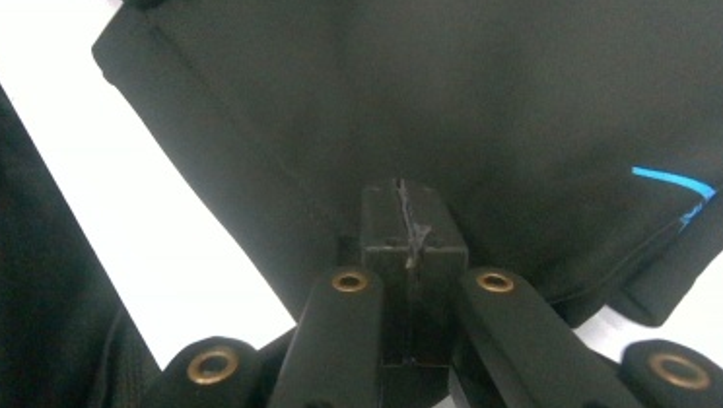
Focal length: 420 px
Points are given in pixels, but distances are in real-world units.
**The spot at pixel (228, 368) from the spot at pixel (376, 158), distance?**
Roughly 7 cm.

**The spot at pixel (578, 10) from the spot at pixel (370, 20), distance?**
Roughly 7 cm.

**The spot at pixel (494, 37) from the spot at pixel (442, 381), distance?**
Roughly 11 cm.

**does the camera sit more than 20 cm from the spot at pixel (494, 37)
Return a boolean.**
False

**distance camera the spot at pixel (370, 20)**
It's roughly 14 cm from the lens.

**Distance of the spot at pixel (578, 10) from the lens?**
14 cm or so.

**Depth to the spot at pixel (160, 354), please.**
Close to 12 cm.

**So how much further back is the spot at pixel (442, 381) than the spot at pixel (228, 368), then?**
The gap is 3 cm.

